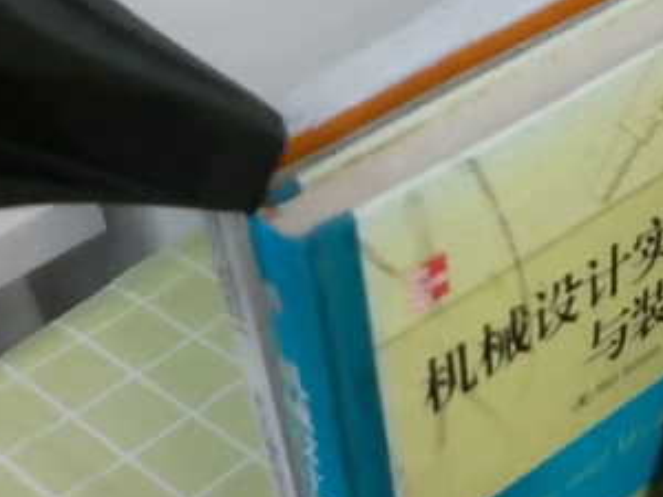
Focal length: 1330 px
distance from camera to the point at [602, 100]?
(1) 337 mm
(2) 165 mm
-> 1
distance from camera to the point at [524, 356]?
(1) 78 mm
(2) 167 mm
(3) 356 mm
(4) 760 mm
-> 3
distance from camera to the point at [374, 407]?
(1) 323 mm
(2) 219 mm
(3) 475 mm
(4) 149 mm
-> 1
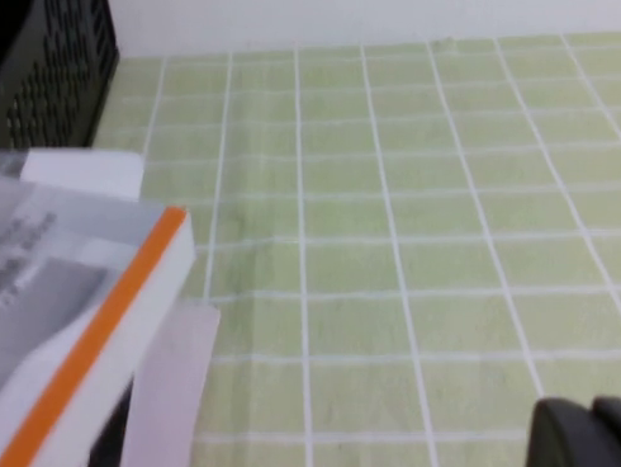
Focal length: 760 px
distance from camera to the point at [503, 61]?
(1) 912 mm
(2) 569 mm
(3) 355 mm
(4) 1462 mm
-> 2
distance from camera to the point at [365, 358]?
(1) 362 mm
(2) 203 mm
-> 1
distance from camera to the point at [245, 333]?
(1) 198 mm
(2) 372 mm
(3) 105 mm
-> 2
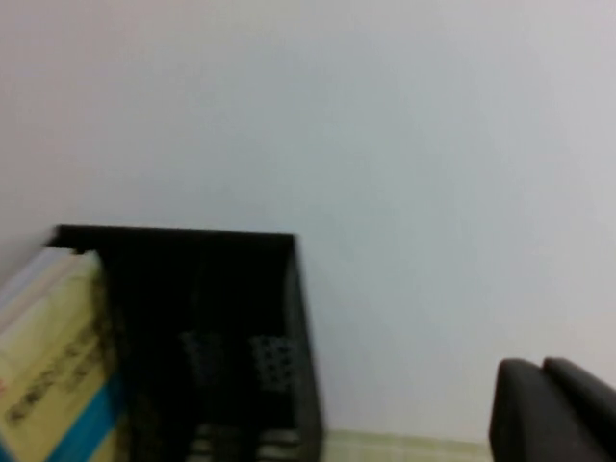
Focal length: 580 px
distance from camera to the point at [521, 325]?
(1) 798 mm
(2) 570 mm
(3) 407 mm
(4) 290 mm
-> 2
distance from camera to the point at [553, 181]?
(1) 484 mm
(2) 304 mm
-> 1
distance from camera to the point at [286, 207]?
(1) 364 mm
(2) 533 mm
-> 2
